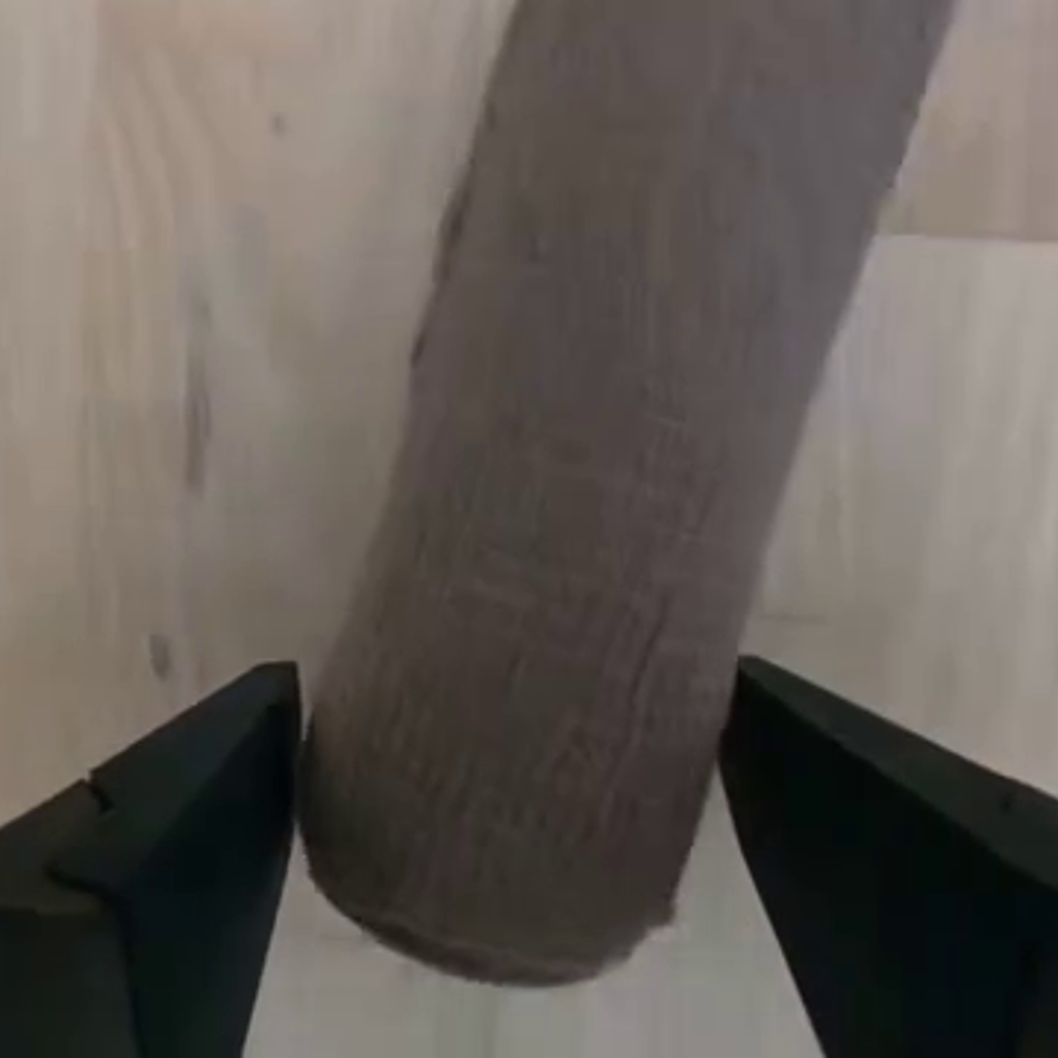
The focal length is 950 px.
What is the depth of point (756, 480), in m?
0.091
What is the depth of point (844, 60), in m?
0.089
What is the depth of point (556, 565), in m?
0.087
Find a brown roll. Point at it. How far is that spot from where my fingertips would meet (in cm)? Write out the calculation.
Where the fingertips would meet: pixel (506, 691), depth ≈ 10.9 cm
Brown roll: pixel (697, 119), depth ≈ 8.7 cm
Forward = object depth - fingertip depth = 8.7 - 10.9 = -2.2 cm
Right of the fingertips ≈ 1.6 cm
Down from the fingertips ≈ -5.7 cm
Straight-line distance = √(forward² + right² + down²) = √((-2.2)² + 1.6² + (-5.7)²) = 6.3 cm
